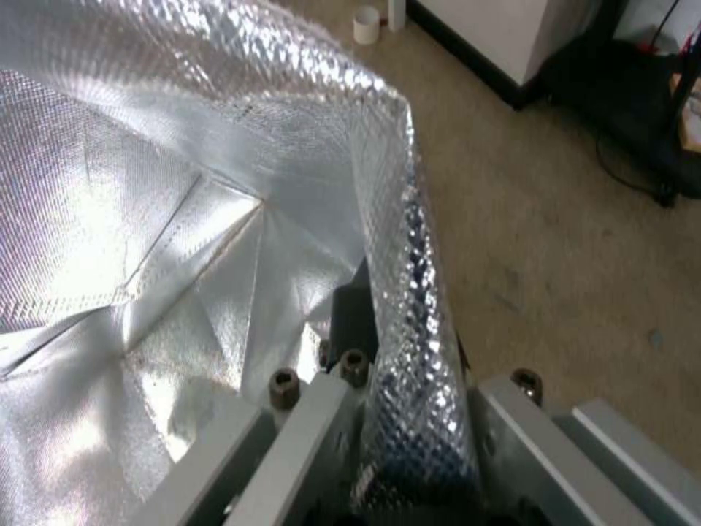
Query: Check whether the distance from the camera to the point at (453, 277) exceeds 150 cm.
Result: No
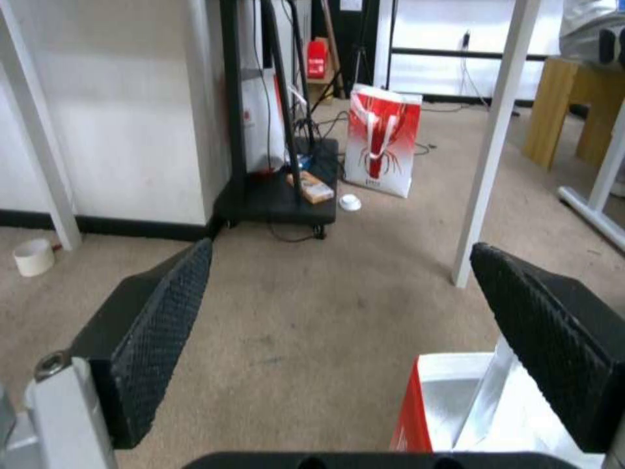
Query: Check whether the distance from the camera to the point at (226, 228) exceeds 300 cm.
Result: No
